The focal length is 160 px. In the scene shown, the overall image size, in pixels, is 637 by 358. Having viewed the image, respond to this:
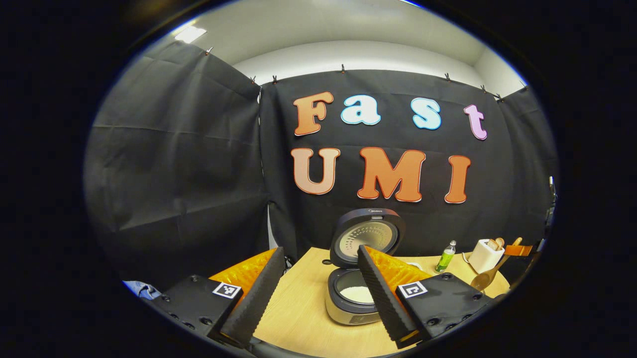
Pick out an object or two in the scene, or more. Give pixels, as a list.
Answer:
- toaster (485,255)
- rice cooker (349,311)

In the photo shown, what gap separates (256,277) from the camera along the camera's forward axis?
0.089m

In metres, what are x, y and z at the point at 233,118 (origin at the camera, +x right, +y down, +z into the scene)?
(-0.535, -0.458, 0.837)

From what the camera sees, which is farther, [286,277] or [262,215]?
[262,215]

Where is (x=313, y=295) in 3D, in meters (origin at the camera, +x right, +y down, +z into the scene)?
(-0.018, 0.517, 0.479)

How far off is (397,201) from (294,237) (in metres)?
0.847

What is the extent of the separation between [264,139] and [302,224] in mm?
765

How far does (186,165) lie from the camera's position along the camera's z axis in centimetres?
54.4

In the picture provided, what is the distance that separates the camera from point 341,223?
1.373 feet

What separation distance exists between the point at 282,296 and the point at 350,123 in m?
1.049

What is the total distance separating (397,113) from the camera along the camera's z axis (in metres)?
0.756

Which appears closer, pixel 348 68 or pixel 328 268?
pixel 328 268

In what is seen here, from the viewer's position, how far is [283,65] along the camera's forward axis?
100.2 cm

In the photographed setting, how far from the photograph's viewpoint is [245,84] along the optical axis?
899 mm

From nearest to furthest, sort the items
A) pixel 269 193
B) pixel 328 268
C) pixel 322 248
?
pixel 328 268, pixel 322 248, pixel 269 193

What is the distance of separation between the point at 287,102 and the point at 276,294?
1295mm

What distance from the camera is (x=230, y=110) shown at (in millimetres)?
799

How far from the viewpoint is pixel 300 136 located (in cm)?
100.3
